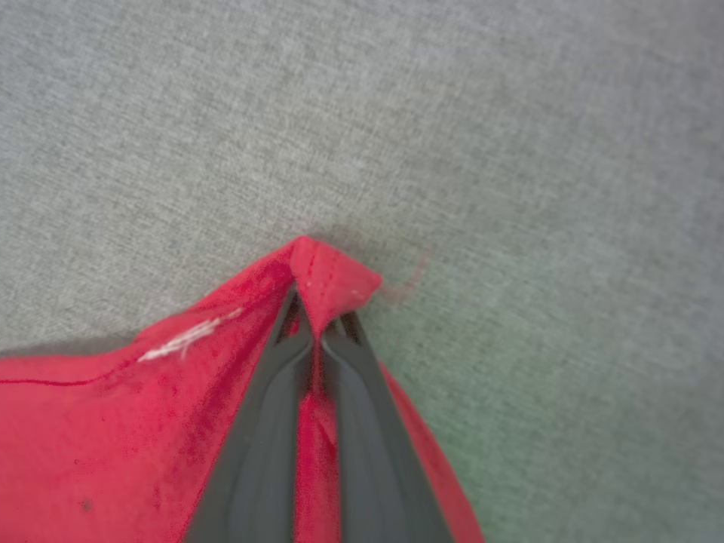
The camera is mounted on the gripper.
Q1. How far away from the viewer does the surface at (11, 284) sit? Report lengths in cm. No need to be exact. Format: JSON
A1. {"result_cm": 9}

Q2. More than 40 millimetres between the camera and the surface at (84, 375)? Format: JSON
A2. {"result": true}

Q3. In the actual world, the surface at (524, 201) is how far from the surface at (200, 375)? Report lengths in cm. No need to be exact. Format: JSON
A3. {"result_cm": 9}

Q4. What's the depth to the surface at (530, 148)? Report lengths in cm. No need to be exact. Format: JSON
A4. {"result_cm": 10}

